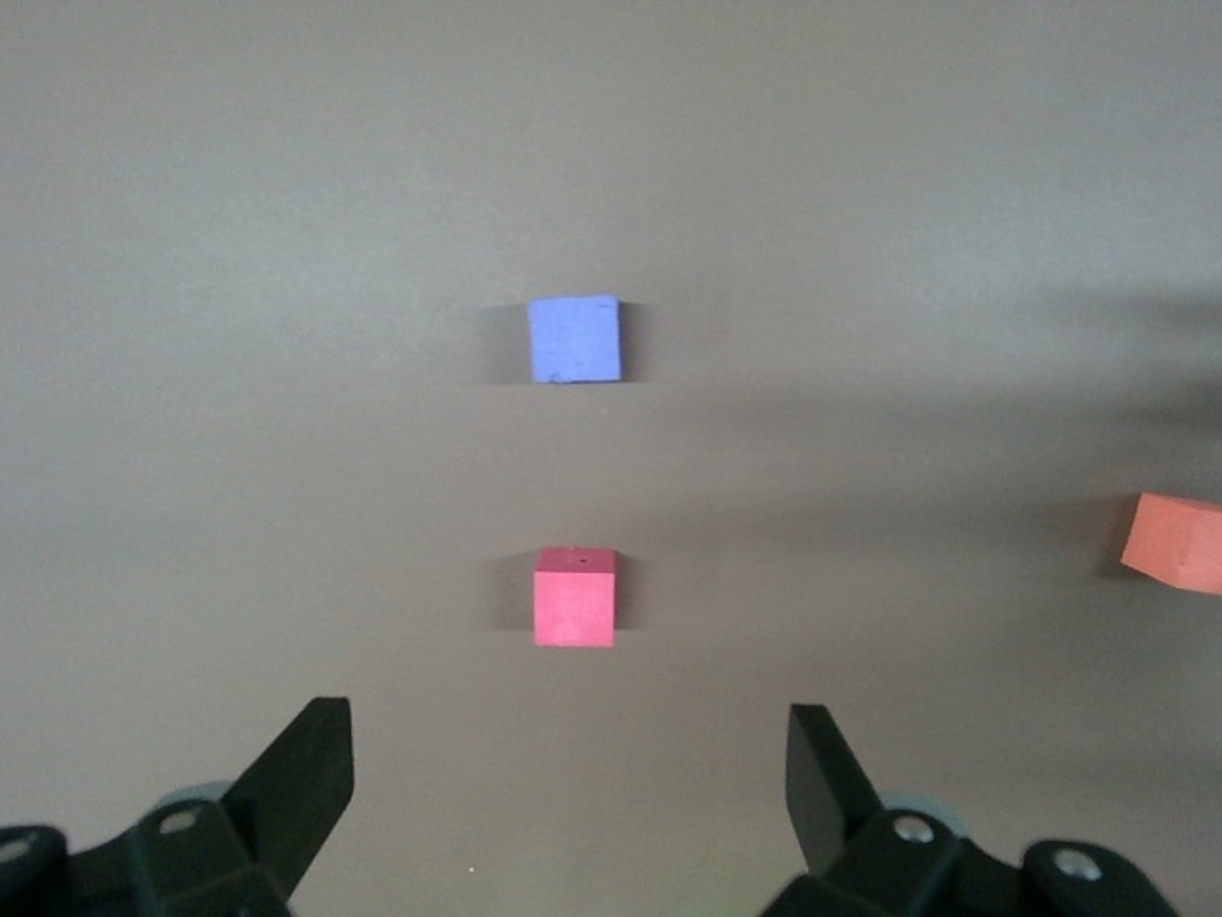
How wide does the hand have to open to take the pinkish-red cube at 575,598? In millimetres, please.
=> About 64 mm, judging by the image.
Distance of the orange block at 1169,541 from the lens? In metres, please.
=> The orange block at 1169,541 sits about 0.574 m away.
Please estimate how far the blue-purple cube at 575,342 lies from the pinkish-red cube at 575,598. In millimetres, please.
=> Best guess: 189 mm.
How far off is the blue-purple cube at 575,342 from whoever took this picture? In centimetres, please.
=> I'd say 52.2 cm.
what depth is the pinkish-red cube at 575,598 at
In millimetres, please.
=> Roughly 555 mm.
